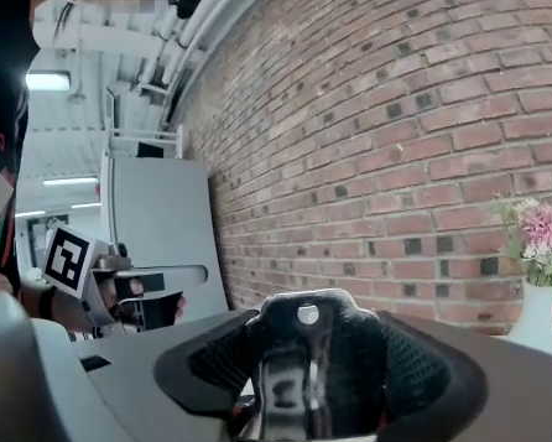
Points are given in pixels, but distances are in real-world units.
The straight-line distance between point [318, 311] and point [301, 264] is 618 millimeters.
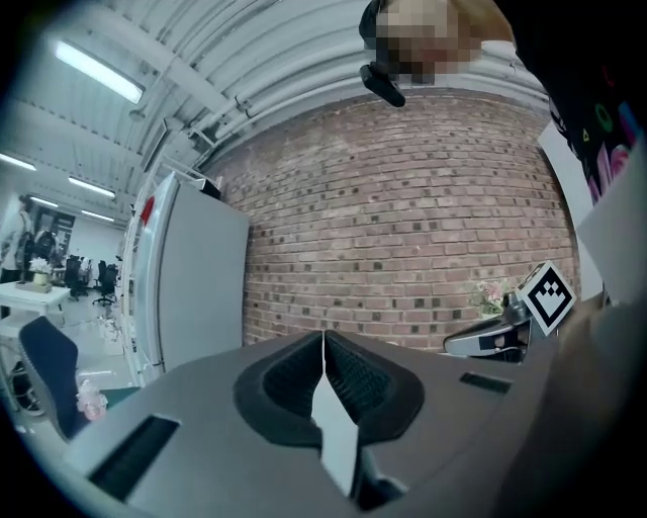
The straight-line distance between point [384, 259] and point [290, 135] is 1313 millimeters.
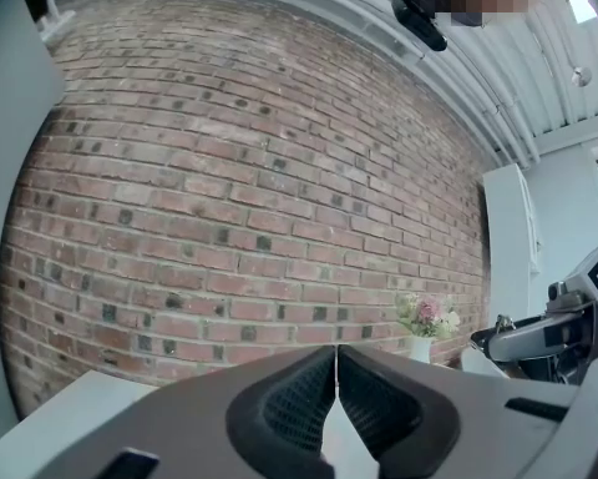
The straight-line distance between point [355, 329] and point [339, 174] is 536 millimeters.
